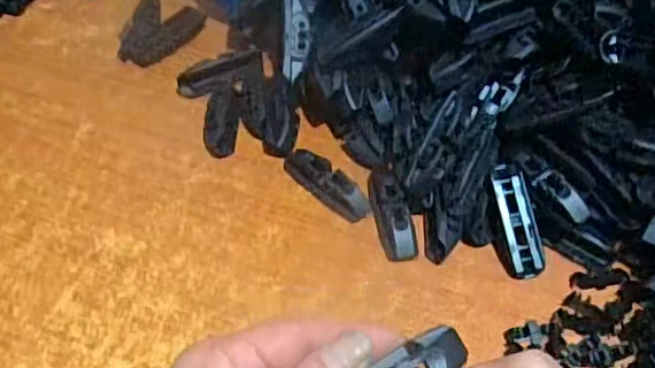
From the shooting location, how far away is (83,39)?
1.962 feet

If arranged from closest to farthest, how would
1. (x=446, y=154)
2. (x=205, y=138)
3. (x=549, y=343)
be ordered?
(x=549, y=343) < (x=446, y=154) < (x=205, y=138)

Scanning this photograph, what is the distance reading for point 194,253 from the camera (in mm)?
454

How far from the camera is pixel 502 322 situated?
0.420 m

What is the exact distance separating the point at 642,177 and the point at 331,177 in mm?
199

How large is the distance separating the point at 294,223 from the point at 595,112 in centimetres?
21.1

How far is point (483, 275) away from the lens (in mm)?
440

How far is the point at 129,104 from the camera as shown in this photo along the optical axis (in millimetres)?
548

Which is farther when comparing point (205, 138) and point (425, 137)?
point (205, 138)

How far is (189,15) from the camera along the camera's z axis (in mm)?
606

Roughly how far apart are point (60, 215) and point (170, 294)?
0.348ft

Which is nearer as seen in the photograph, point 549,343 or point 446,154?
point 549,343

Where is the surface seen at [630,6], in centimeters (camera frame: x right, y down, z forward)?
(19.5, -11.4, 44.3)

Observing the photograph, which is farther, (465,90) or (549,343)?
(465,90)

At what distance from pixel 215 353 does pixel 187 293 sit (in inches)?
6.26

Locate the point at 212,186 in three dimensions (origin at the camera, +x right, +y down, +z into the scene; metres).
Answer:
(-0.083, 0.002, 0.492)

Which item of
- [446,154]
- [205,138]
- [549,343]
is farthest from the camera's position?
[205,138]

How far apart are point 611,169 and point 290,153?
0.711 ft

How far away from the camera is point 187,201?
1.583 ft

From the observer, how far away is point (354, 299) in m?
0.432

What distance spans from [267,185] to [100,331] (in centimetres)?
14.9

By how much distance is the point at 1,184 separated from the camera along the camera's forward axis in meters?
0.494

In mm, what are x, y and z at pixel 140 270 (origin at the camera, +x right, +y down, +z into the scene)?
(-121, 56, 446)
